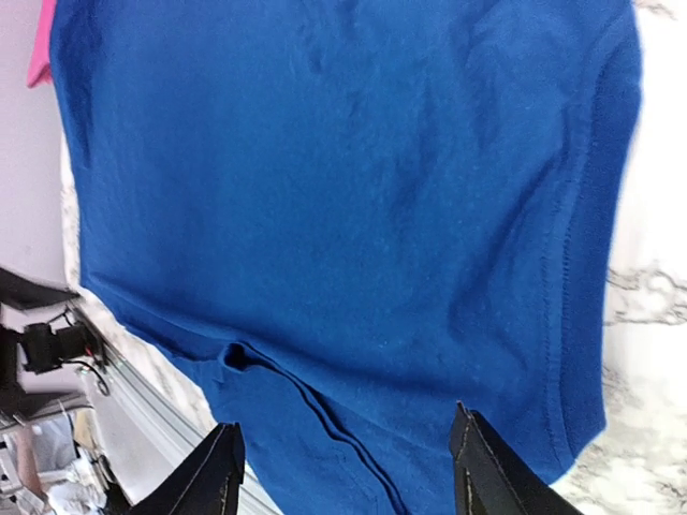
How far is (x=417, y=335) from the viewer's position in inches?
6.16

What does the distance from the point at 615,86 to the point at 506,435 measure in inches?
5.44

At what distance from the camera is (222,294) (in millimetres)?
250

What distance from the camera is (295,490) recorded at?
0.217 metres

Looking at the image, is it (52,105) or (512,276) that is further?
(52,105)

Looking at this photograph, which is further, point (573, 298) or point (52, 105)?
point (52, 105)

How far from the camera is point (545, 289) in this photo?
4.69 inches

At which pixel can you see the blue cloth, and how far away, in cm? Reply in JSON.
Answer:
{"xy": [344, 161], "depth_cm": 16.9}

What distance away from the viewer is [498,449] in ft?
0.236

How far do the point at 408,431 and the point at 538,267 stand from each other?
0.308 feet

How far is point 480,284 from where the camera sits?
0.135 metres

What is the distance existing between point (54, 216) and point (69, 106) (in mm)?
363

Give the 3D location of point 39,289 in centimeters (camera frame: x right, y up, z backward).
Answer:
(-20.1, -2.3, -19.5)

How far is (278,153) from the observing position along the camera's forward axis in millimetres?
198

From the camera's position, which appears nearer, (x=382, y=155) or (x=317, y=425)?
(x=382, y=155)

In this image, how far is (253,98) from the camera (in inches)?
8.13

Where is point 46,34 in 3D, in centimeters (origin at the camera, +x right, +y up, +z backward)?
(-41.7, 31.8, -35.5)

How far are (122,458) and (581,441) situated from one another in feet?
2.758
